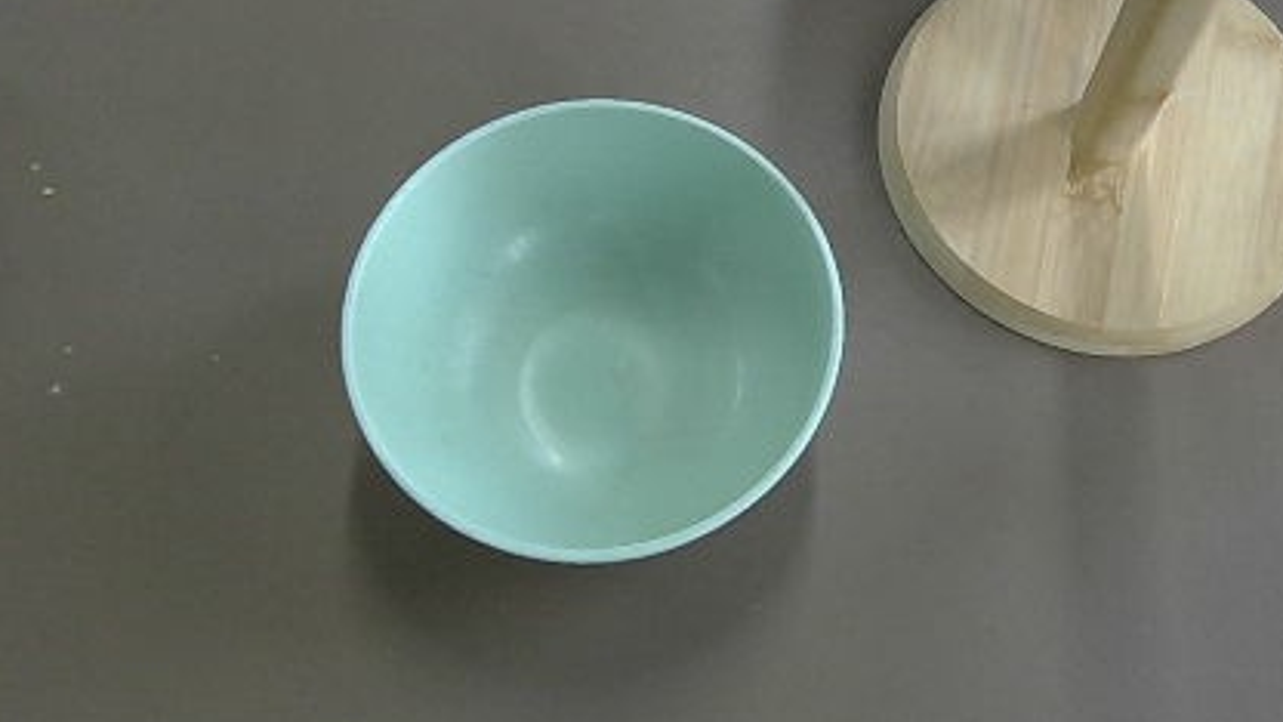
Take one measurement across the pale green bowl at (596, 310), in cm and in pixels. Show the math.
Real span ≈ 13.2 cm
Opposite edges: (343, 333), (840, 333)
Apparent span = 840 − 343 = 497 px
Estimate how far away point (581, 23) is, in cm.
48.5
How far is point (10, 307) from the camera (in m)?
0.435
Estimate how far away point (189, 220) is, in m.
0.450
